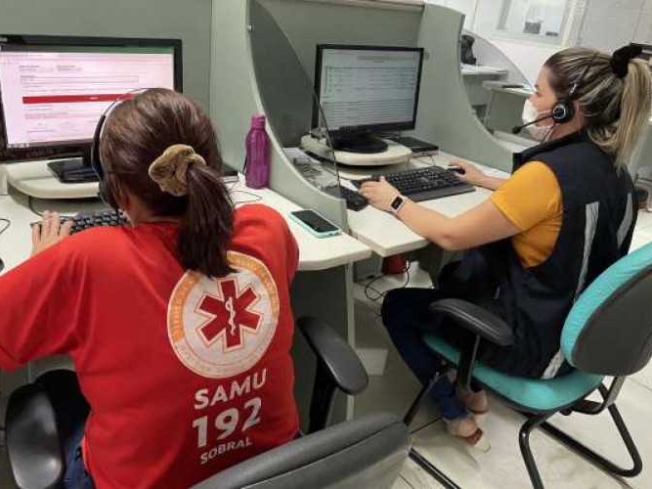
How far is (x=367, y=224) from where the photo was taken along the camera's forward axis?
1.64m

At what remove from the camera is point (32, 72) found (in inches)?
55.1

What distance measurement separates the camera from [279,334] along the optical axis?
3.09 ft

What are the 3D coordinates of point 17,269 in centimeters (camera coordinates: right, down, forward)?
(-46, 4, 82)

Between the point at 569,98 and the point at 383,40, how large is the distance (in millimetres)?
1024

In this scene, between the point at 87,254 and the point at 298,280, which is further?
the point at 298,280

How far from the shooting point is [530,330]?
145 cm

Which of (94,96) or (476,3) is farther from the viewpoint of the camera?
(476,3)

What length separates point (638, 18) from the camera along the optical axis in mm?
5034

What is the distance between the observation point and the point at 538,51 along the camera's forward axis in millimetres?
5711

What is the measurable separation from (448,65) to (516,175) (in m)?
1.08

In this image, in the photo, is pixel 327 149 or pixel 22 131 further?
pixel 327 149

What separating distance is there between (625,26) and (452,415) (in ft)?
15.4

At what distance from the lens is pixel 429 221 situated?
1.60m

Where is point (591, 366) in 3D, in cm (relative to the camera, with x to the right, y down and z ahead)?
(61, 28, 133)

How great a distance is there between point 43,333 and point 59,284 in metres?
0.09

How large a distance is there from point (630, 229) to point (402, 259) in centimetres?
141

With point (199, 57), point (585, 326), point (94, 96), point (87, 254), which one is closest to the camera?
point (87, 254)

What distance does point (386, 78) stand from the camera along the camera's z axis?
6.98 ft

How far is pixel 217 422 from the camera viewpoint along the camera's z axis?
2.93ft

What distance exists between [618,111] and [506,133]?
1064 millimetres

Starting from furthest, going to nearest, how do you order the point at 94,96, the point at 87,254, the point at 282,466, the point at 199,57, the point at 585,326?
1. the point at 199,57
2. the point at 94,96
3. the point at 585,326
4. the point at 87,254
5. the point at 282,466

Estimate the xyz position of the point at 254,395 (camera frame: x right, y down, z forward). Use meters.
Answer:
(-0.12, 0.25, 0.93)
